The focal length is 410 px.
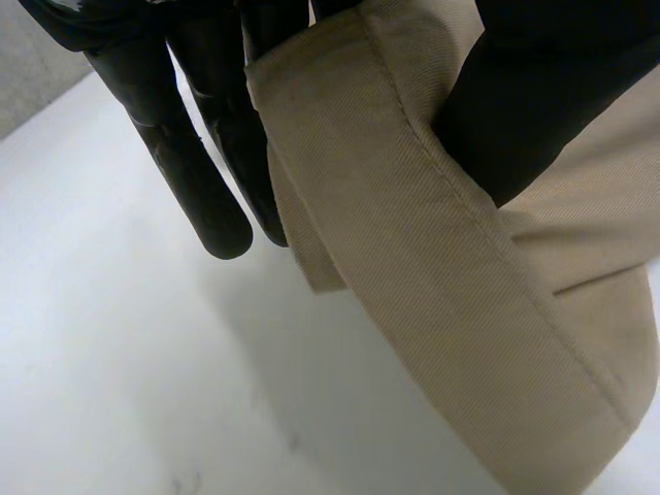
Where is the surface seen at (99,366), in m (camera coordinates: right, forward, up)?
(-0.115, 0.199, -0.057)

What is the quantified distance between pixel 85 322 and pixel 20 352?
4.6cm

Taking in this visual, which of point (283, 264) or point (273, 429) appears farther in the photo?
point (283, 264)

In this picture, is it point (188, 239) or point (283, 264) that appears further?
point (188, 239)

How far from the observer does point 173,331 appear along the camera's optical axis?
194 millimetres

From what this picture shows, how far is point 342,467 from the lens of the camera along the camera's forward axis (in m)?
0.129

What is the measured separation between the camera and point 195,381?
172mm

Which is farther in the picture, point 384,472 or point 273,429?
point 273,429

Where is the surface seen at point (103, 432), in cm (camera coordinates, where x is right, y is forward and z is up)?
(-9.8, 17.4, -7.9)

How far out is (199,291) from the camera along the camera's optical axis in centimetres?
20.3

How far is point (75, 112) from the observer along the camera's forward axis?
463 mm

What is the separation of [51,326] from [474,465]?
0.776ft

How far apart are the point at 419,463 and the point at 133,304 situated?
0.547ft

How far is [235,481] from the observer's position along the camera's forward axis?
0.460ft

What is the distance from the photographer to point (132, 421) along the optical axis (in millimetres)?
172

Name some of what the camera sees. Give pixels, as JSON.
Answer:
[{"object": "leg hem", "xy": [351, 135]}]

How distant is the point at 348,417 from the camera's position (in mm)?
138

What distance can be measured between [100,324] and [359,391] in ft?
0.505
